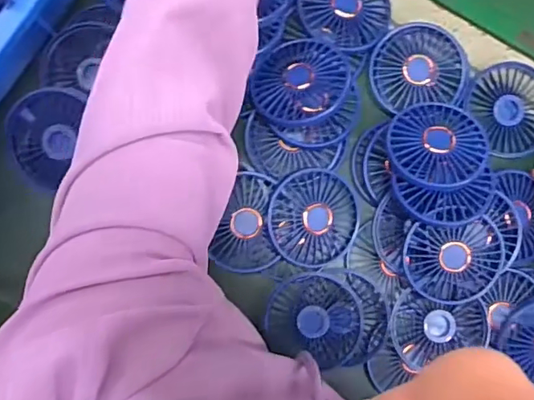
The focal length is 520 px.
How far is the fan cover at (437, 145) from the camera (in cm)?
45.9
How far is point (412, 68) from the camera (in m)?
0.482
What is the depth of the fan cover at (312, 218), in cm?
47.6
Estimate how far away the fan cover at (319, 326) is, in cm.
48.3
